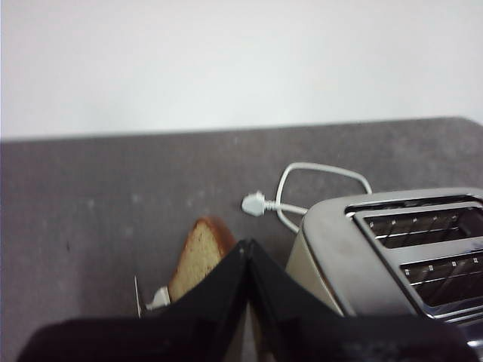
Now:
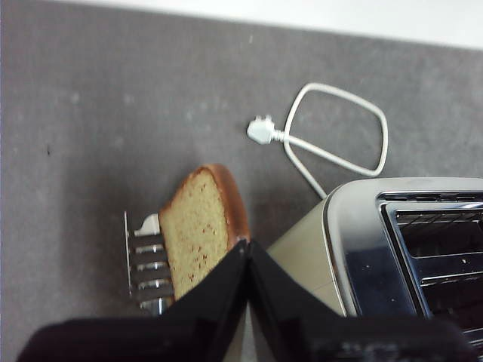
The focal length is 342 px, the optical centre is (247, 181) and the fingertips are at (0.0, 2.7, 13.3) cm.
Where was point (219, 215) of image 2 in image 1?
[215, 252]
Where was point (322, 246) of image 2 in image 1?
[307, 259]
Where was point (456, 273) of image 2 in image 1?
[434, 259]
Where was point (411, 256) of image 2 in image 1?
[387, 248]
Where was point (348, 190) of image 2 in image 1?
[319, 207]
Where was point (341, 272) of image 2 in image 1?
[330, 277]
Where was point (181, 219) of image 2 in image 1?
[186, 278]
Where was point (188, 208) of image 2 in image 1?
[190, 263]
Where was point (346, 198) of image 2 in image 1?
[319, 213]
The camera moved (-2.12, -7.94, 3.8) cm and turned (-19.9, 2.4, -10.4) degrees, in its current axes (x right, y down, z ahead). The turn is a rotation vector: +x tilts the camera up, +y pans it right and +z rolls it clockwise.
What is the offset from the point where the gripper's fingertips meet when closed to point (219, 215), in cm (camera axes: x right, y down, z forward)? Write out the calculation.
In image 1: (215, 252)
Lens distortion: small
Without the rotation = (215, 252) rotated by (19.9, -2.4, 10.4) degrees = (199, 124)
Shift in y = 124 − 215 = -91 px
Pixels from centre = 124 − 181 = -57 px
Depth = (focal length × move down − pixels from centre × move ahead) / shift = (342 × (-7.94) − (-57) × 3.8) / (-91) = (-2715.48 − (-216.6)) / (-91) = -2498.88 / (-91) = 27.5 cm
Right of the camera = (x − centre x) × depth / focal length = (219 − 247) × 27.5 / 342 = -2.3 cm
Down from the camera = (y − centre y) × depth / focal length = (215 − 181) × 27.5 / 342 = 2.7 cm
From the fingertips = (right, down, depth) − fingertips = (-2.3, 2.7, 27.5) − (0.0, 2.7, 13.3) = (-2.3, 0.0, 14.2) cm
Would the fingertips close on that exact spot? no
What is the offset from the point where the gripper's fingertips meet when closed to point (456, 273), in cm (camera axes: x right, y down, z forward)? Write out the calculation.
In image 1: (434, 259)
Lens distortion: small
Without the rotation = (434, 259) rotated by (19.9, -2.4, 10.4) degrees = (404, 168)
Shift in y = 168 − 273 = -105 px
Pixels from centre = 168 − 181 = -13 px
Depth = (focal length × move down − pixels from centre × move ahead) / shift = (342 × (-7.94) − (-13) × 3.8) / (-105) = (-2715.48 − (-49.4)) / (-105) = -2666.08 / (-105) = 25.4 cm
Right of the camera = (x − centre x) × depth / focal length = (456 − 247) × 25.4 / 342 = 15.5 cm
Down from the camera = (y − centre y) × depth / focal length = (273 − 181) × 25.4 / 342 = 6.8 cm
From the fingertips = (right, down, depth) − fingertips = (15.5, 6.8, 25.4) − (0.0, 2.7, 13.3) = (15.5, 4.1, 12.1) cm
Would the fingertips close on that exact spot? no
